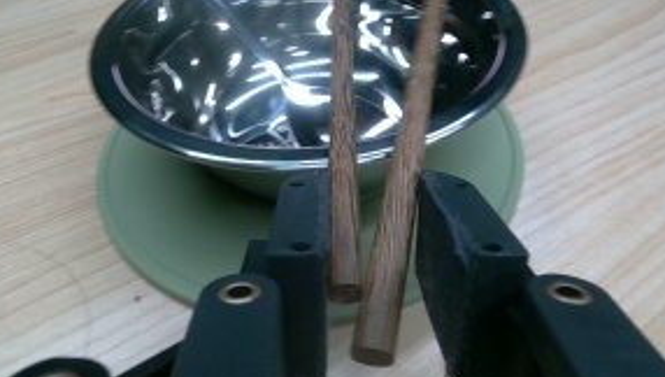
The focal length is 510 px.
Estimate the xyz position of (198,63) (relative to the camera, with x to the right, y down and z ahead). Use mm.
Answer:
(-50, -47, 188)

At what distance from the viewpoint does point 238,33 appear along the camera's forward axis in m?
0.193

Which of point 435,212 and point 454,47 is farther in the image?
point 454,47

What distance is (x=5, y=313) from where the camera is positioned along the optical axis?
0.149 m

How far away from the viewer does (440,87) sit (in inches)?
7.11

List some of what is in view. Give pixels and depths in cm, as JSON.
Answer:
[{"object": "steel bowl", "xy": [180, 36], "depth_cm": 18.5}, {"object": "thin metal utensil", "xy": [215, 1], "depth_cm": 18.9}, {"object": "round pale-green mat", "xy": [168, 231], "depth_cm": 16.5}]

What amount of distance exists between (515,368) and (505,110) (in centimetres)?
15.3

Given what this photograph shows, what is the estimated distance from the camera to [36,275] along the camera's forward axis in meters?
0.158

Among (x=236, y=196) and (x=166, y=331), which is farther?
(x=236, y=196)

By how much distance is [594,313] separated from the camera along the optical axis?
66 millimetres

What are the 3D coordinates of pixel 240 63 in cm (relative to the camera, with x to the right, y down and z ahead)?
(-3.6, -4.9, 19.6)

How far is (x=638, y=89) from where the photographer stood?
22.7 centimetres

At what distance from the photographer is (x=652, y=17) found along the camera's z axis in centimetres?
27.2

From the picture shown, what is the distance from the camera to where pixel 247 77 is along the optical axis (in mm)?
196

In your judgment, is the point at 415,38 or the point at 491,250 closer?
the point at 491,250

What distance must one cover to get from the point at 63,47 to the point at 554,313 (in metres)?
0.266

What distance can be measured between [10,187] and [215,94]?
84mm
